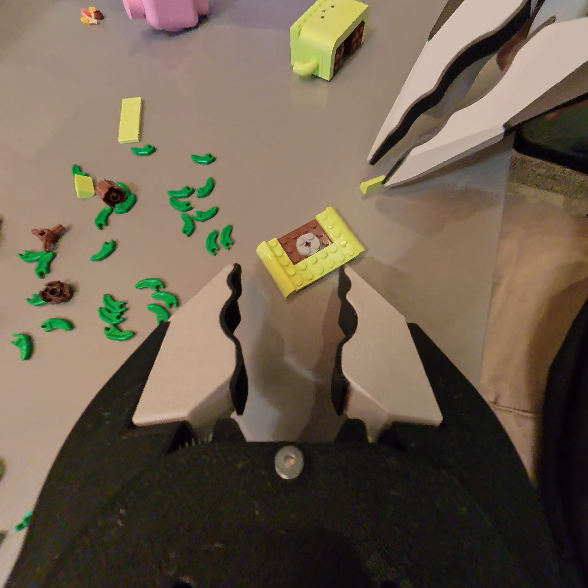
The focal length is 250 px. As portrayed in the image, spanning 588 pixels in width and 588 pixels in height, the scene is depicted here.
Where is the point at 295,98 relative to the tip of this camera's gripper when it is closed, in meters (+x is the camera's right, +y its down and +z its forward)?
(0.001, -0.156, 0.063)

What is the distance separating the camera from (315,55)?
0.684ft

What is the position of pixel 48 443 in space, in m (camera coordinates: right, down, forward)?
(-0.139, 0.085, 0.140)

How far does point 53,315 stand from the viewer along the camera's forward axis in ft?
0.532

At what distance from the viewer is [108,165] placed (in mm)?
198

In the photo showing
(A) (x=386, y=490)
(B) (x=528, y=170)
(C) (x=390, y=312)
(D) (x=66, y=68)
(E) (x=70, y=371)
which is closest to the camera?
(A) (x=386, y=490)

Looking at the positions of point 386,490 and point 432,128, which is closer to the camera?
point 386,490

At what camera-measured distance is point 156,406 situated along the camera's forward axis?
64 mm

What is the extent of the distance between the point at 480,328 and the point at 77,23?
46.2cm

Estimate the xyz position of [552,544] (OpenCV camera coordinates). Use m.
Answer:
(0.127, 0.123, 0.121)

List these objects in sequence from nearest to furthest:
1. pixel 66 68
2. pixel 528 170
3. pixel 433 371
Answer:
pixel 433 371
pixel 66 68
pixel 528 170

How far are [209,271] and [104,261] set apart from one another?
0.075m

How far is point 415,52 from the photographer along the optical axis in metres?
0.229

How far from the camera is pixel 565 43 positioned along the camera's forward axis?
0.109 meters

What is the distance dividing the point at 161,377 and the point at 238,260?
11.0 centimetres

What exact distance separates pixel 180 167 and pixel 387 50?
0.725 ft

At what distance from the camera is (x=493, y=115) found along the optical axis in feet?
0.417

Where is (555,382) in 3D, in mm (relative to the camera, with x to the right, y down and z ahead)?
(148, 50, 140)

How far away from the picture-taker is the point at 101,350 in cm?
15.5

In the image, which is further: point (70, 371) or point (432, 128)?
point (432, 128)

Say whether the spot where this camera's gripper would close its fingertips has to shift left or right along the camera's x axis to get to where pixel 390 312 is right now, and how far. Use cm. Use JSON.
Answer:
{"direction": "right", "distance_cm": 3.8}

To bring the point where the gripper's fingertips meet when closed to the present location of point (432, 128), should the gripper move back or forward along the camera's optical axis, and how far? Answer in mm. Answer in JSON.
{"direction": "forward", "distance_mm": 48}

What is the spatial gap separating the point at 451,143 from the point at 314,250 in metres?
0.097

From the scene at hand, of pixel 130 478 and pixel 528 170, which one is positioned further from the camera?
pixel 528 170

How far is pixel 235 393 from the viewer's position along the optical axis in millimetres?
70

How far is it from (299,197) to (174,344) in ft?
0.470

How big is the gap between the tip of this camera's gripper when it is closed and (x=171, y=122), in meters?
0.178
